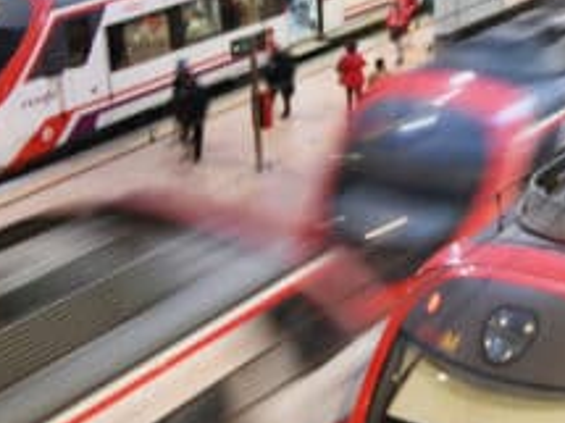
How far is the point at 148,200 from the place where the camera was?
40.3 feet

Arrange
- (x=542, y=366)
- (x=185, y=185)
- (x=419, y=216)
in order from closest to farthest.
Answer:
(x=542, y=366)
(x=419, y=216)
(x=185, y=185)

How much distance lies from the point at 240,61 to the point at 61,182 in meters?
5.18

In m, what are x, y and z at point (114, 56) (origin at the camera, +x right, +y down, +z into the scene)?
(-2.49, -2.32, 20.87)

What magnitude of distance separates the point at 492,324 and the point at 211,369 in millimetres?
2226

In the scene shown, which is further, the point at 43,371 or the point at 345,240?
the point at 345,240

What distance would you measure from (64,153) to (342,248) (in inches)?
413

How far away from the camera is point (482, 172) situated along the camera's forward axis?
13634 mm

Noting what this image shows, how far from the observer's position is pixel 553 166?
1082cm

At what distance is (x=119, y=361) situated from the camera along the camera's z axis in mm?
9570

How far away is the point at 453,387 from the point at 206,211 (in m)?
3.83

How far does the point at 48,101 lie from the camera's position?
19.9 meters

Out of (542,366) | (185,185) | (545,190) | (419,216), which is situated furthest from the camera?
(185,185)

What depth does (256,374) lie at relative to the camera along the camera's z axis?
1050 centimetres

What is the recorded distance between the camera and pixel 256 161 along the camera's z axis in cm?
2059

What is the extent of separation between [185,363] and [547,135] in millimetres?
6065

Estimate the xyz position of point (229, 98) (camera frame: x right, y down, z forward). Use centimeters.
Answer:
(-91, -199, 2444)

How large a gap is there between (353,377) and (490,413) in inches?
103

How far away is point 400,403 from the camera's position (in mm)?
9168

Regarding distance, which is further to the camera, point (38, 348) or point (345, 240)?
point (345, 240)

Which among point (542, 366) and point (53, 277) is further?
point (53, 277)

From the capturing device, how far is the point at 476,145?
13.8m

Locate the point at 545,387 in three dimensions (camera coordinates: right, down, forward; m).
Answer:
(1.68, 1.13, 8.67)
